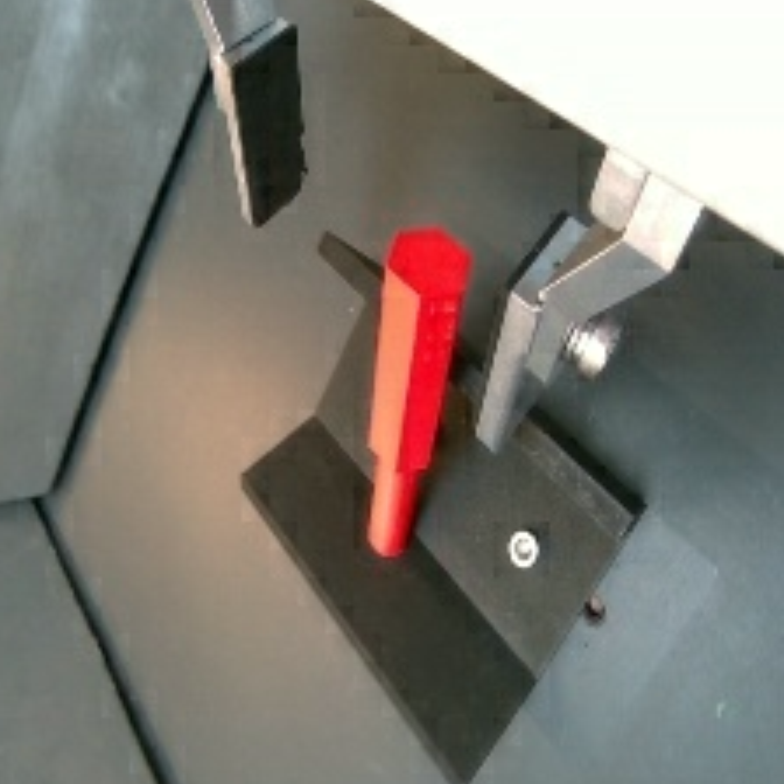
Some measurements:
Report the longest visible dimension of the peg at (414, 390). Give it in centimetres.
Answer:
10.1
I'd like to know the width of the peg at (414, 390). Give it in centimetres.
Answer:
2.2
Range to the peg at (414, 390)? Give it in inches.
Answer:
5.9
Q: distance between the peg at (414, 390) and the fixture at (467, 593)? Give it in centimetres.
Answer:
8.0
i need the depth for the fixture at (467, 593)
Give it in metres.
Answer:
0.202
